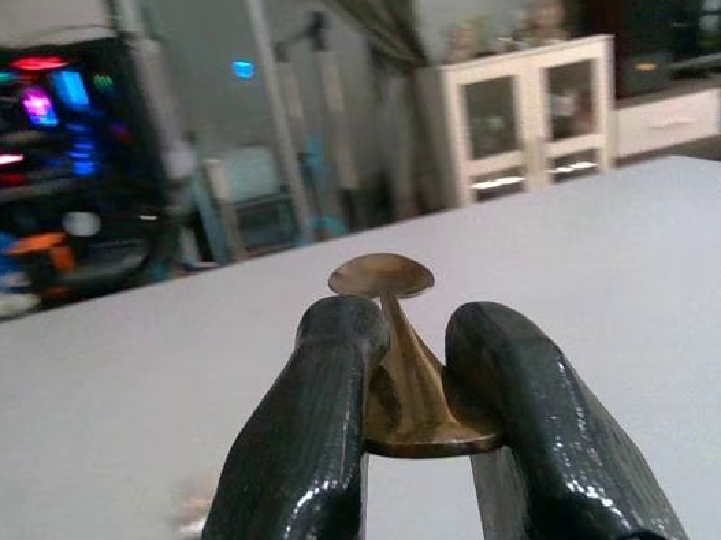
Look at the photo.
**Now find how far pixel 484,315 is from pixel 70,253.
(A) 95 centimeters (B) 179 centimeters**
A

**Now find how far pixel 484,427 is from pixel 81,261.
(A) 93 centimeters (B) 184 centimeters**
A

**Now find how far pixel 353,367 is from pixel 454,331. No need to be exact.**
3 centimeters

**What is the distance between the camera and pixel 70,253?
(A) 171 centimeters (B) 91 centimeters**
B

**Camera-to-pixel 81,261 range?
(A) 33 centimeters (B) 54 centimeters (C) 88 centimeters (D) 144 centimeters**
C

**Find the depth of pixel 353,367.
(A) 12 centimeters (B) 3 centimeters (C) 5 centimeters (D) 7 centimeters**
D

